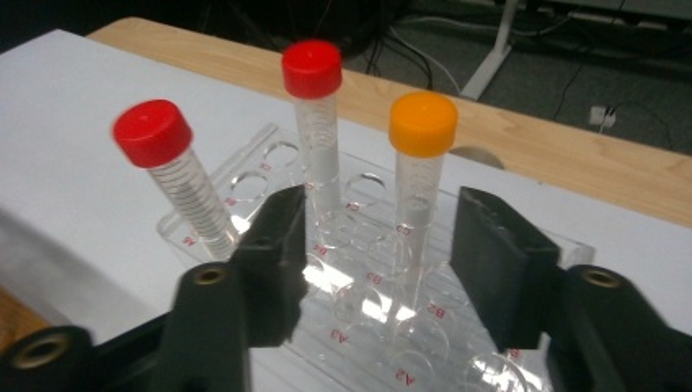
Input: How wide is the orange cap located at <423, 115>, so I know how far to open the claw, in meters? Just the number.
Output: 0.019
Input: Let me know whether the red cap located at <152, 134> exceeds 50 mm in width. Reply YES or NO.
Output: NO
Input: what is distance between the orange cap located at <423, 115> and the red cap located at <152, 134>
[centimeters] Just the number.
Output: 8.0
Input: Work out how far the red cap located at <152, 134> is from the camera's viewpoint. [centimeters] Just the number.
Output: 10.2
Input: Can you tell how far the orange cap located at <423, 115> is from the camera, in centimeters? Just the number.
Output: 10.8
